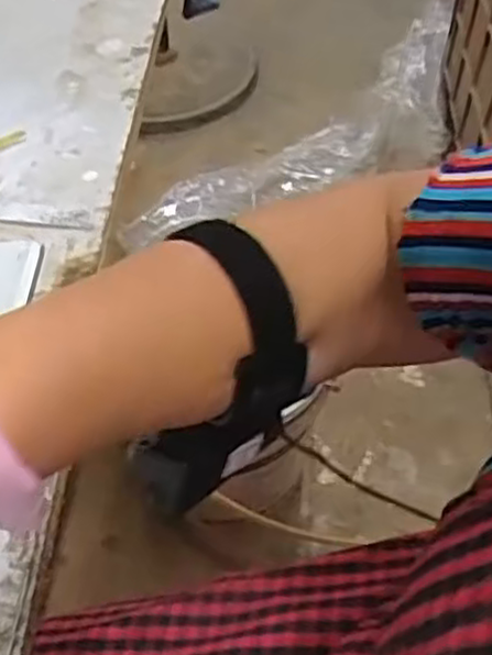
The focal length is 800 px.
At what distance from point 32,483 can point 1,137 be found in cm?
42.4

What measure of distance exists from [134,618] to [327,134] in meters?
1.304

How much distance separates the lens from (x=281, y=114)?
167.6 centimetres

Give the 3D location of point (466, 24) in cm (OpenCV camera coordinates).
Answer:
(39.6, -54.8, 149.0)

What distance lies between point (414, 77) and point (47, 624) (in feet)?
4.885

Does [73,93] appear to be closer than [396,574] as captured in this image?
No

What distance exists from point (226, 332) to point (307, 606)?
0.215 m

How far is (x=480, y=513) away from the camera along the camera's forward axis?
0.283 meters

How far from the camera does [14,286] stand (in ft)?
1.661

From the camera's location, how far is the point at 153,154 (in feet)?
5.296

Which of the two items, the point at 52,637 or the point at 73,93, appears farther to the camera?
the point at 73,93

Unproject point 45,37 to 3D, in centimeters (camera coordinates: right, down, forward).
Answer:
(-17.6, -25.3, 69.6)

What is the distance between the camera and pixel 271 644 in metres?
0.417

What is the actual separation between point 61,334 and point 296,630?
9.32 inches

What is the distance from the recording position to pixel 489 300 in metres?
0.284

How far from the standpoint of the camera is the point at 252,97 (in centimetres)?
169.4

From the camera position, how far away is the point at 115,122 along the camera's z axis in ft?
2.017

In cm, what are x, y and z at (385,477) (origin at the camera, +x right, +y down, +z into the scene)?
(20.6, 22.5, 119.9)

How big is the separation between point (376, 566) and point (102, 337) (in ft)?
0.834

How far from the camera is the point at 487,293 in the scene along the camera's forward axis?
11.13 inches
